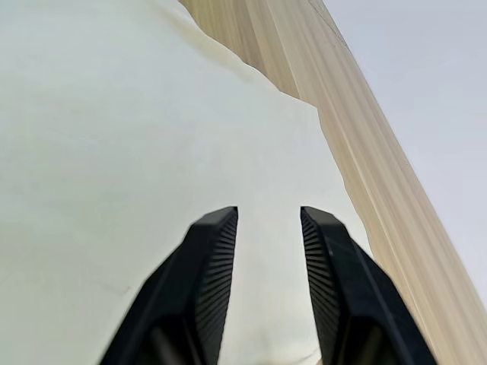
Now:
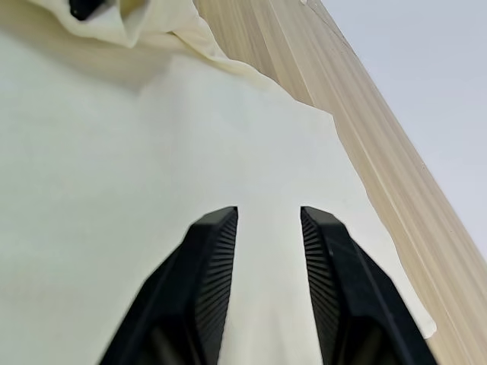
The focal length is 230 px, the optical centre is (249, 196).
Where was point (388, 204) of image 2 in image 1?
[365, 197]
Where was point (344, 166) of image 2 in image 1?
[325, 159]
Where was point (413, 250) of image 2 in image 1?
[385, 240]
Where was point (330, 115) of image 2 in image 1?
[315, 107]
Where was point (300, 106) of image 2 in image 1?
[286, 97]
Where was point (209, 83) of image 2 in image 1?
[193, 71]
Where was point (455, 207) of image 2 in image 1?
[432, 203]
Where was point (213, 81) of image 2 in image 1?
[197, 69]
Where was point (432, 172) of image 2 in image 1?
[413, 169]
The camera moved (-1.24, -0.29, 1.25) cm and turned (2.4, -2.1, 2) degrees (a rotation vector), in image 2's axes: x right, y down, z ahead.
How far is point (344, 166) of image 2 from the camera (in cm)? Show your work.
Same point in image 1: (325, 159)
Lens distortion: small
With the camera's turn undone = (325, 159) rotated by (-2.4, 2.1, -2) degrees = (333, 166)
Shift in x = 333 − 344 = -11 px
Pixels from centre = 333 − 249 = 84 px
Depth = (focal length × move right − pixels from centre × move ahead) ÷ shift = (230 × (-1.24) − 84 × 1.25) ÷ (-11) = (-285.2 − 105) ÷ (-11) = -390.2 ÷ (-11) = 35.5 cm
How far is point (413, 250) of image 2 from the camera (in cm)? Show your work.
Same point in image 1: (385, 240)
Lens distortion: small
With the camera's turn undone = (385, 240) rotated by (-2.4, 2.1, -2) degrees = (400, 246)
Shift in x = 400 − 413 = -13 px
Pixels from centre = 400 − 249 = 151 px
Depth = (focal length × move right − pixels from centre × move ahead) ÷ shift = (230 × (-1.24) − 151 × 1.25) ÷ (-13) = (-285.2 − 188.75) ÷ (-13) = -473.95 ÷ (-13) = 36.5 cm
